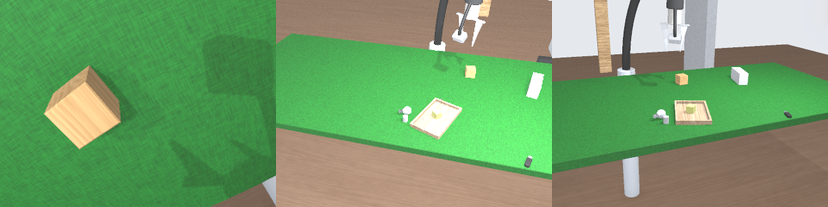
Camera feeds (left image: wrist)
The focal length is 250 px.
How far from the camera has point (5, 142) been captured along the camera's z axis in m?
0.239

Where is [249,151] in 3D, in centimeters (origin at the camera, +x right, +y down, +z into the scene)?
(13.4, 5.4, 27.9)

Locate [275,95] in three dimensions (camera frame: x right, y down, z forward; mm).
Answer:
(150, -13, 249)

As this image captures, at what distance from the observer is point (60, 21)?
19.6cm

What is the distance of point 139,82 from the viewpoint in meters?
0.228

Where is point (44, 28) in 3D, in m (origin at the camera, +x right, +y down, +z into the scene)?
(-0.076, -0.065, 0.196)

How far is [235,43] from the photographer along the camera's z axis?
0.220 meters

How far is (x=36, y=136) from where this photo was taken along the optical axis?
240mm

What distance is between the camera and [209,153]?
0.896 ft

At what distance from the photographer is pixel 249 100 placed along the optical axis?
248mm

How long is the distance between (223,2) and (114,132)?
0.161 metres

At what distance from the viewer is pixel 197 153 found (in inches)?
10.67

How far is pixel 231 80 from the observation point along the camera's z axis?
236 mm
